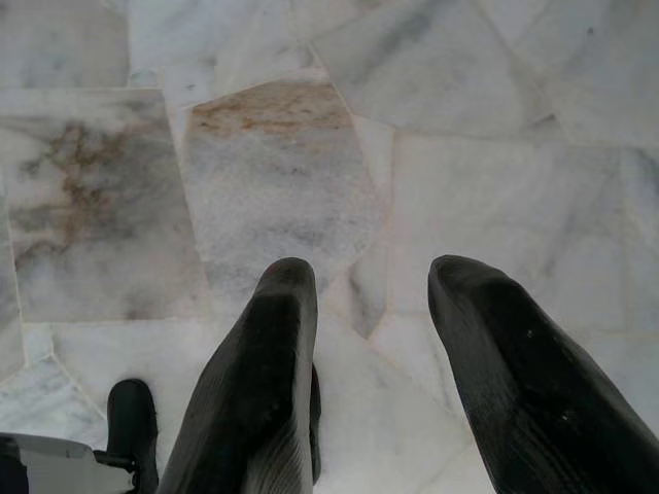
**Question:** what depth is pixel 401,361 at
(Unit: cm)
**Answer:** 65.9

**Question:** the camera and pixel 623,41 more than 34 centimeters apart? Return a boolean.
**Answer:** True

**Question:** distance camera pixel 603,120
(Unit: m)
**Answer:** 0.789

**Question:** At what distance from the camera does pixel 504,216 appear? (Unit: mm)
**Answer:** 704

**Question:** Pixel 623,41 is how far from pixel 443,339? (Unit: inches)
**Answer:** 40.9

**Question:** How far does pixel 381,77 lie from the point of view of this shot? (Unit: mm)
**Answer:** 761

